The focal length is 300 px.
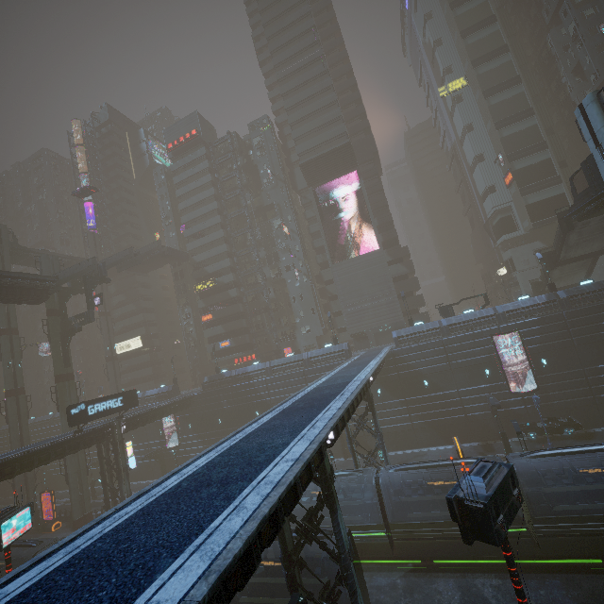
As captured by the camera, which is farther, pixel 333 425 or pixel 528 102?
pixel 528 102

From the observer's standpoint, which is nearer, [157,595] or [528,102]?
[157,595]

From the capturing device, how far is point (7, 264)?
155 feet

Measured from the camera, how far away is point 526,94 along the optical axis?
4859 centimetres

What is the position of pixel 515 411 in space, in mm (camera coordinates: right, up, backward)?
(23159, -11809, -32719)

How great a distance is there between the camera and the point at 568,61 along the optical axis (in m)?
50.2

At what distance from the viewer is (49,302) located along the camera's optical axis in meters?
41.2

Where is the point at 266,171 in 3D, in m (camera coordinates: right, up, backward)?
(-6.95, 25.68, -59.34)

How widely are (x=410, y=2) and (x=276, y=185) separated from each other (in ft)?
162

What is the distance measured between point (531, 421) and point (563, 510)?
1612 cm

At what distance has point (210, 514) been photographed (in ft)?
20.6

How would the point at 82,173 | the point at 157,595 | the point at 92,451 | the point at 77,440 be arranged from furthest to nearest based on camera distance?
the point at 82,173
the point at 92,451
the point at 77,440
the point at 157,595

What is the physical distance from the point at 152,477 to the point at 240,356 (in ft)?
78.6

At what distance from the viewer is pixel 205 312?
5938 cm

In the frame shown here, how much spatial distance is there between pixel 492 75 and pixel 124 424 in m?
76.1

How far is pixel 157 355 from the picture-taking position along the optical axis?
67.7 m

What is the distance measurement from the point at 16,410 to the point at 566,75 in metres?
101

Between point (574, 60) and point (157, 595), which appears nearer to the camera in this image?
point (157, 595)

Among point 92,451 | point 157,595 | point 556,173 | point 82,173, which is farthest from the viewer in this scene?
point 82,173

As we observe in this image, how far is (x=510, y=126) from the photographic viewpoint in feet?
161

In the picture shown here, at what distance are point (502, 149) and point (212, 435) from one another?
64.5 m

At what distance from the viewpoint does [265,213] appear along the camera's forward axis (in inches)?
2387

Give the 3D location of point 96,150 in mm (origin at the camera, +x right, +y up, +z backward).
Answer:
(-48683, 35924, -71625)
